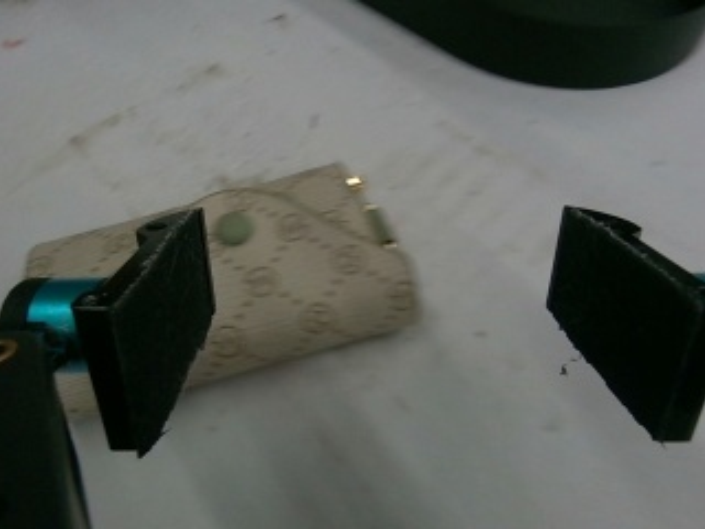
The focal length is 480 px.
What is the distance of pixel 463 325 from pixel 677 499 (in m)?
0.07

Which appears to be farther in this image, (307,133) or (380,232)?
(307,133)

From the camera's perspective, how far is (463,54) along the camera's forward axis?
8.75 inches

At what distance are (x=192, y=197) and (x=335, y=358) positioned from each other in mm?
84

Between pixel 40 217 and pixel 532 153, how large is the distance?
0.19 meters

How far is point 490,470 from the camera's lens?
0.13m

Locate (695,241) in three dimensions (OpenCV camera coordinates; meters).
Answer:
(0.121, -0.008, 0.171)

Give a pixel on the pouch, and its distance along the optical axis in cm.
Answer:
[298, 274], 14.0 cm

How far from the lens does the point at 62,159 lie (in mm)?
192

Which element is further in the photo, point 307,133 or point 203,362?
point 307,133

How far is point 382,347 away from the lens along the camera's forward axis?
14.9 cm

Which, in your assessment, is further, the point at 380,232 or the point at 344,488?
the point at 380,232

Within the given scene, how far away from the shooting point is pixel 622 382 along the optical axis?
3.56 inches

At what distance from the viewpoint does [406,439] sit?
134mm

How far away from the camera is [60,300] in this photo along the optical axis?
0.267ft

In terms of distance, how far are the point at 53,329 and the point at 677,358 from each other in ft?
0.34

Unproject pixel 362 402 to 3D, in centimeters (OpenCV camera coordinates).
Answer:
(0.3, 4.0, 13.9)

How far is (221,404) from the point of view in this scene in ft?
0.46
